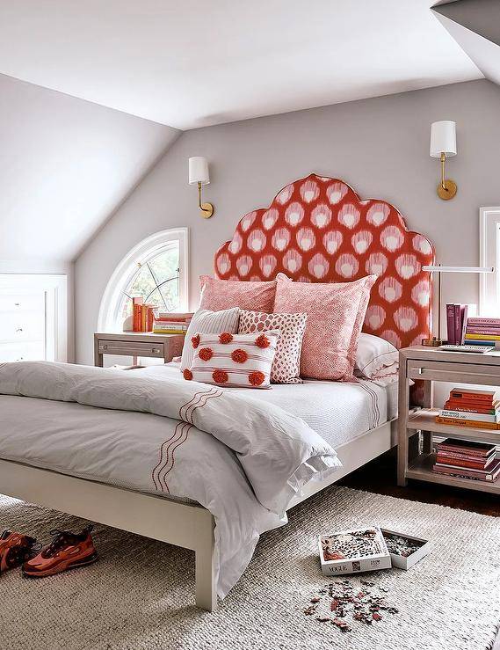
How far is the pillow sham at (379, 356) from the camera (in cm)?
369.9
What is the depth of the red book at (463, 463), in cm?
335.4
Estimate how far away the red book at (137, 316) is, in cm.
509.0
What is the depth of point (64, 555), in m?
2.412
